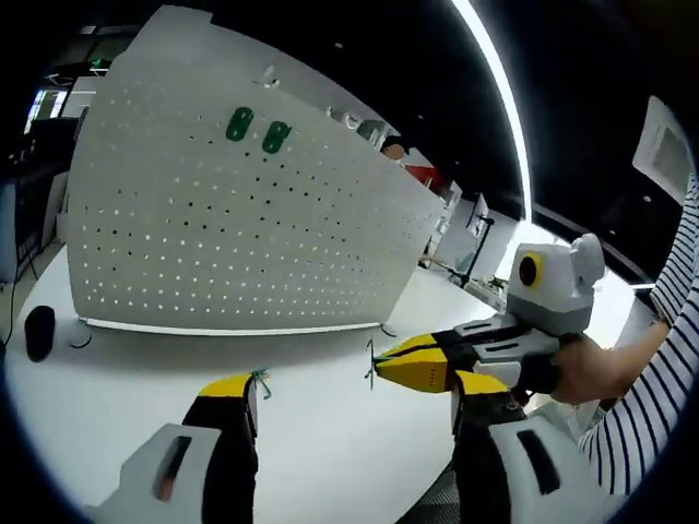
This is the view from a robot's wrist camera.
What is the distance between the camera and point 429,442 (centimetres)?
Roughly 27.7 centimetres.
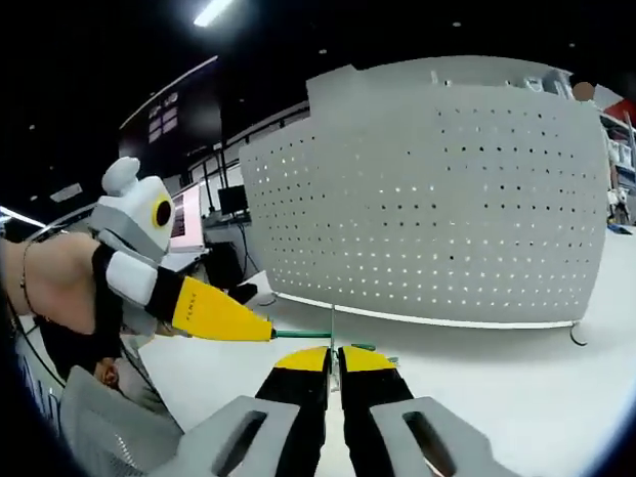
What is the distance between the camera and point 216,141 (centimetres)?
Roughly 54.3 centimetres.
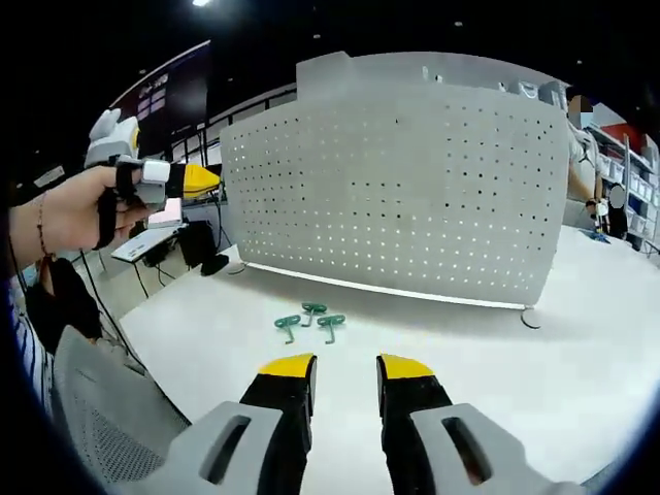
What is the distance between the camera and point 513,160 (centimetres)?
Roughly 23.0 centimetres.
